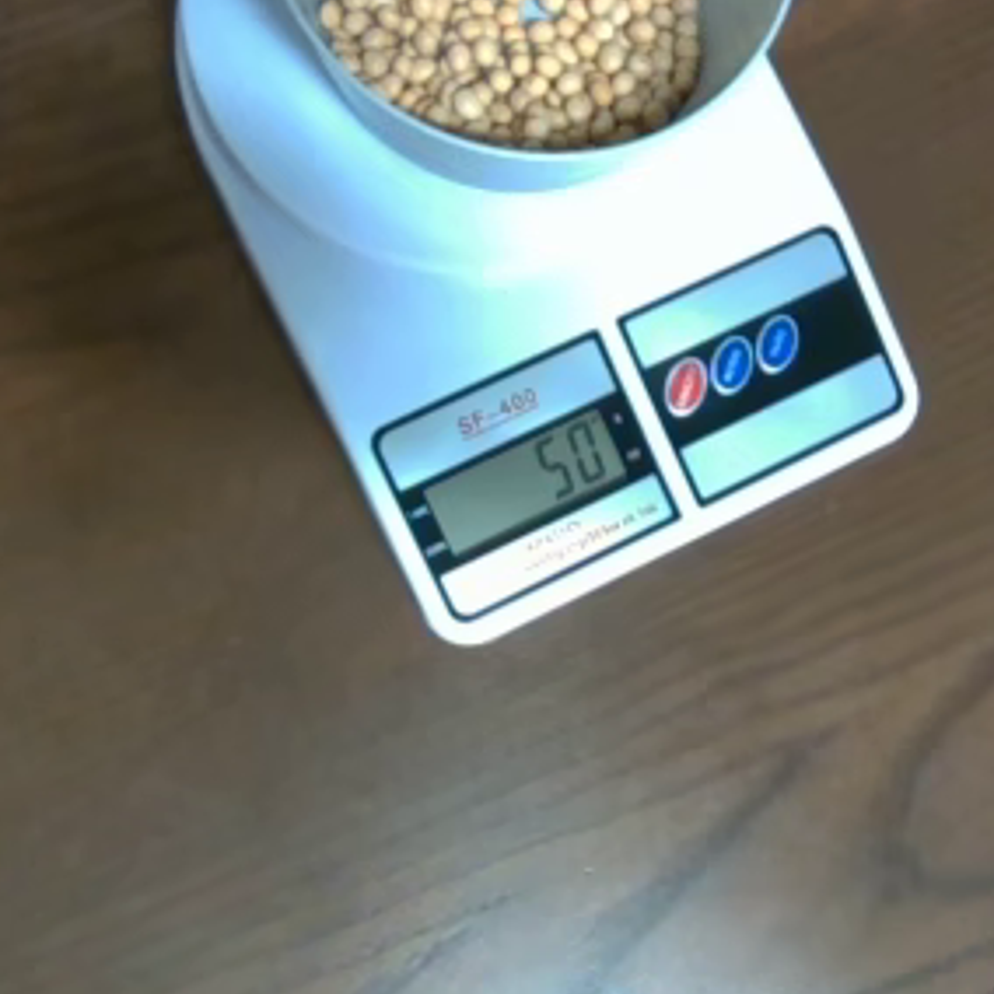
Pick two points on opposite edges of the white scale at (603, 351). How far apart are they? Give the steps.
True size ~ 15.1 cm
Opposite edges: (288, 328), (782, 88)
Size in pixels = sqrt((782 - 288)**2 + (328 - 88)**2) = 549 px
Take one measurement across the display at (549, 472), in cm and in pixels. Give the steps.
True size ~ 5.1 cm
Opposite edges: (443, 526), (612, 442)
Size in pixels = sqrt((612 - 443)**2 + (526 - 442)**2) = 189 px
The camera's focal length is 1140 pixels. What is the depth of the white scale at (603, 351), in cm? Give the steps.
Depth = focal length * true size / size in pixels = 1140 * 15.1 / 549 = 31.4 cm
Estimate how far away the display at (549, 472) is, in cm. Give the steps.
Depth = focal length * true size / size in pixels = 1140 * 5.1 / 189 = 30.8 cm
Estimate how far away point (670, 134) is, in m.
0.248
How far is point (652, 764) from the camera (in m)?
0.319
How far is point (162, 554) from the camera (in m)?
0.308
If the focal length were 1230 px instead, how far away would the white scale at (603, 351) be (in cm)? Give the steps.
Depth = focal length * true size / size in pixels = 1230 * 15.1 / 549 = 33.8 cm
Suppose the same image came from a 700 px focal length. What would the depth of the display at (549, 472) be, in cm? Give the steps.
Depth = focal length * true size / size in pixels = 700 * 5.1 / 189 = 18.9 cm
